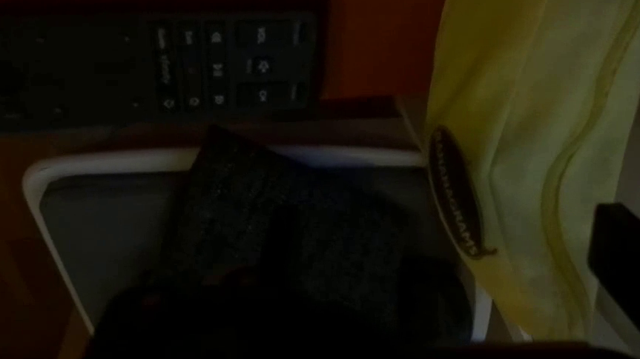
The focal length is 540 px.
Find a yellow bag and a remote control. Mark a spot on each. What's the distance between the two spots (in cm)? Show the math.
Yellow bag: at (543, 91), depth ≈ 17.8 cm
Remote control: at (90, 66), depth ≈ 17.8 cm
Difference across the image ≈ 14.8 cm
Depth difference = 17.8 - 17.8 = 0.0 cm
Total distance = √(difference across the image² + depth difference²) = √(14.8² + 0.0²) = 14.8 cm
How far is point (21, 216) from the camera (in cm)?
104.5
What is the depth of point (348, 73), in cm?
22.5
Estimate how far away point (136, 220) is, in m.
0.49
